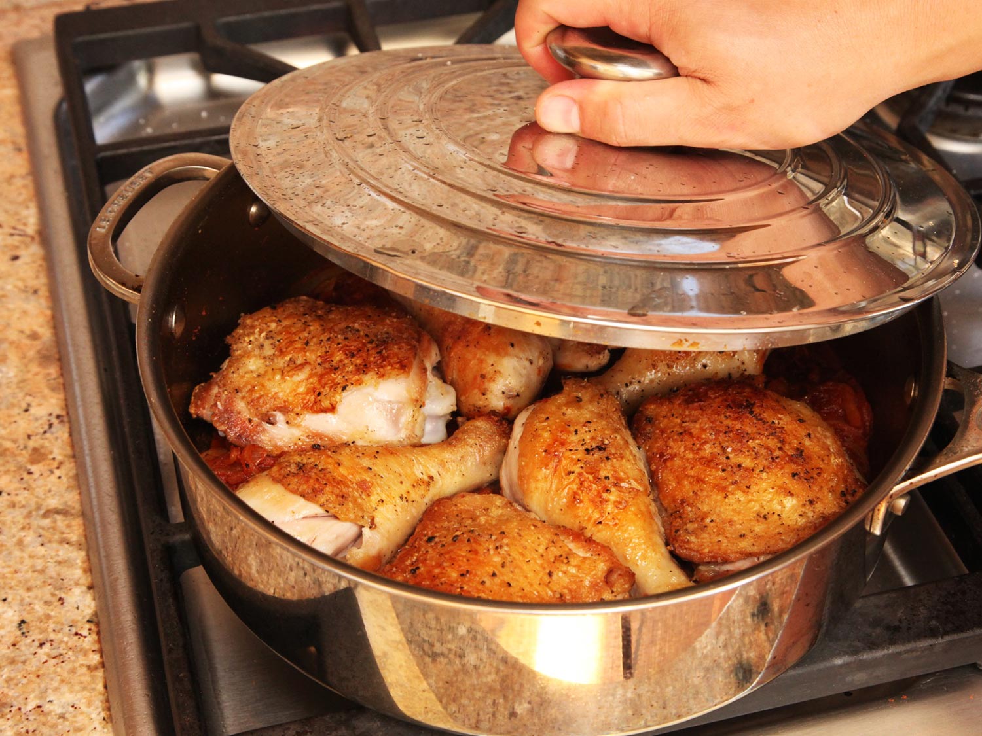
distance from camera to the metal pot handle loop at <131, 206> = 57.1 cm
